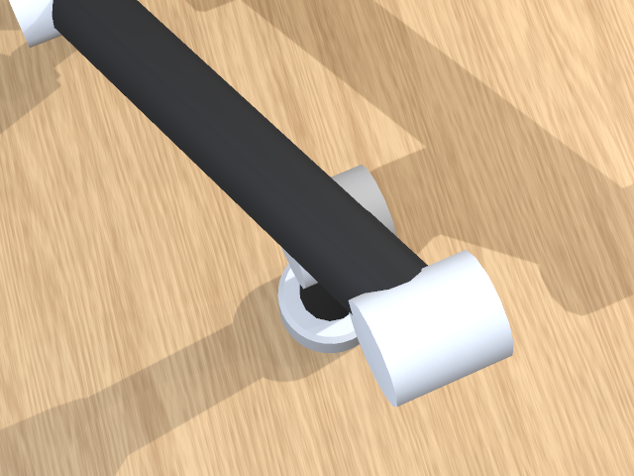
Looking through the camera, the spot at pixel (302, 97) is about 99.6 centimeters away.
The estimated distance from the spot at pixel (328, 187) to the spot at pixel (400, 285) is 6.6 centimeters.
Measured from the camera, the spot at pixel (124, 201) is 96.7 centimeters away.
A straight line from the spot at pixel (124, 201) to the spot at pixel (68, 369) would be 13.5 centimeters long.
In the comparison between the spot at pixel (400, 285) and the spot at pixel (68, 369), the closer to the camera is the spot at pixel (400, 285).
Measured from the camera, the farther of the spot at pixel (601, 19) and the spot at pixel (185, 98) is the spot at pixel (601, 19).
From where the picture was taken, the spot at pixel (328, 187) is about 63.6 centimeters away.
